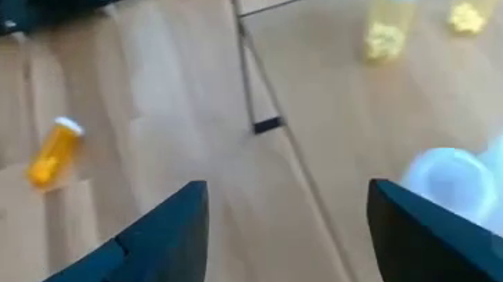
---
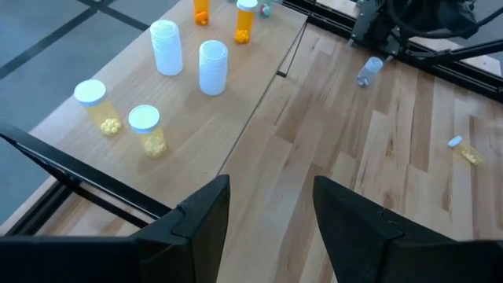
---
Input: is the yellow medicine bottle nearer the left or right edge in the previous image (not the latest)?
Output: left
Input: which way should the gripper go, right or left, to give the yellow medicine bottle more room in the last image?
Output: right
